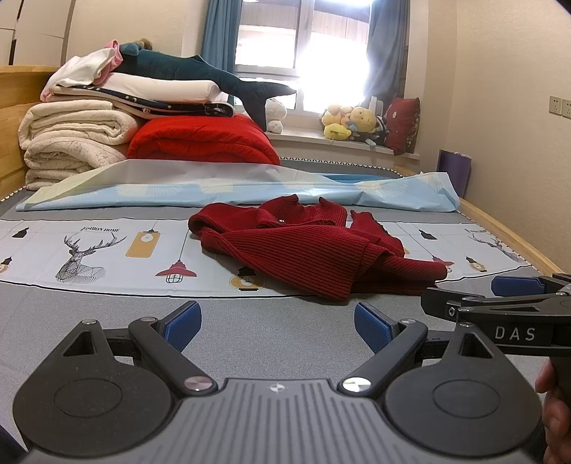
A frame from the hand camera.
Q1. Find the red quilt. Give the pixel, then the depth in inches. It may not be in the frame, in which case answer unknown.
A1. (203, 142), 34.7 inches

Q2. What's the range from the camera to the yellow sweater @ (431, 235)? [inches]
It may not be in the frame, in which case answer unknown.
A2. unknown

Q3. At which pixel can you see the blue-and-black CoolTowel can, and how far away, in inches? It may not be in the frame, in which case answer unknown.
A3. unknown

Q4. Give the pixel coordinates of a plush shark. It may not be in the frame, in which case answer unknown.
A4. (200, 73)

